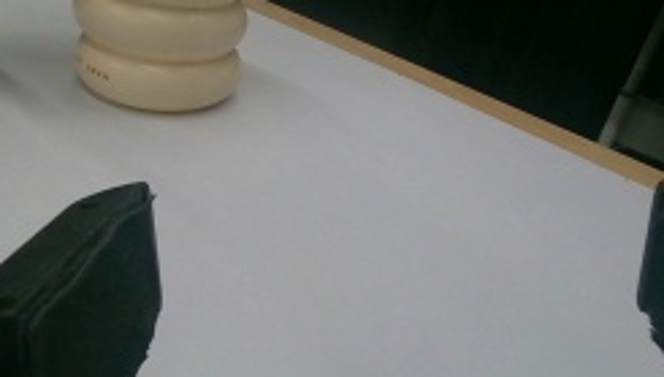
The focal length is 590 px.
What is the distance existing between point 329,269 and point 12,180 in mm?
152

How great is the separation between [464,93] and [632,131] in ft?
4.265

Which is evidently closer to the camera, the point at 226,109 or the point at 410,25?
the point at 226,109

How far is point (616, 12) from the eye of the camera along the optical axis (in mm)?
1504

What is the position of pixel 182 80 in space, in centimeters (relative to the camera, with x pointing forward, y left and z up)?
(34.9, 8.8, 6.4)

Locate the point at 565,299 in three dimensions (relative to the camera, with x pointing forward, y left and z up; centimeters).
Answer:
(27.6, -11.0, -5.2)

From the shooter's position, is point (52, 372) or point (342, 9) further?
point (342, 9)

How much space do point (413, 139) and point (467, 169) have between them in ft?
0.148

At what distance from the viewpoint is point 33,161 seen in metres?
0.291

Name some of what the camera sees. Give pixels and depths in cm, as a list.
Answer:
- holder [163,12]: 32.6 cm

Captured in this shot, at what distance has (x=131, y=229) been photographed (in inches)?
3.23

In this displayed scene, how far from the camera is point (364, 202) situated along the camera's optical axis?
0.319 metres

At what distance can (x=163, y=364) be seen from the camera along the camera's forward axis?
0.203m

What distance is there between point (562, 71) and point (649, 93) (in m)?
0.247

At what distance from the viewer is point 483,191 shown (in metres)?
0.354

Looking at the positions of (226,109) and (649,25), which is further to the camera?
(649,25)

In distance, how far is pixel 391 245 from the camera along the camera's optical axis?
0.947 ft

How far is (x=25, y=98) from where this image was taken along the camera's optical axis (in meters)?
0.344
